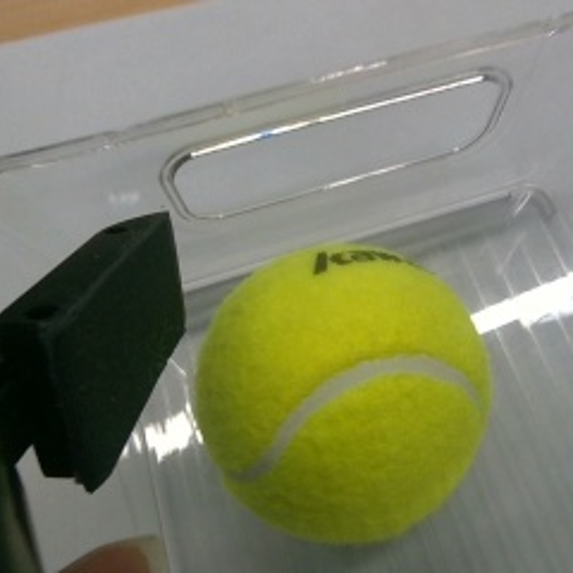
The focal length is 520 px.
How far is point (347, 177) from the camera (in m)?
0.176
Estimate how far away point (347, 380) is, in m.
0.091
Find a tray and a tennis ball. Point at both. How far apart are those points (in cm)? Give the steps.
Tray: at (469, 151), depth ≈ 18.4 cm
Tennis ball: at (342, 404), depth ≈ 9.0 cm
Gap across the image ≈ 8.1 cm
Depth gap = 18.4 − 9.0 = 9.4 cm
Distance = √(gap across the image² + depth gap²) = √(8.1² + 9.4²) = 12.4 cm
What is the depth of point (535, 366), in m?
0.161
